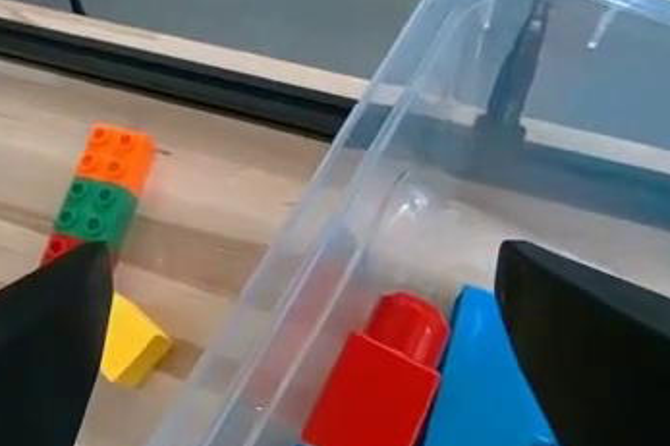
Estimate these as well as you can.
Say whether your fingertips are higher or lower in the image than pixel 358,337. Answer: higher
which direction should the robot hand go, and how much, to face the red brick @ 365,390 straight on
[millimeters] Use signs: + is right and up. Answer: [26, -83]
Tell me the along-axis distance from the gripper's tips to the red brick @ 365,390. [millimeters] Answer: 64
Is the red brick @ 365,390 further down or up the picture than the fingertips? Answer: down
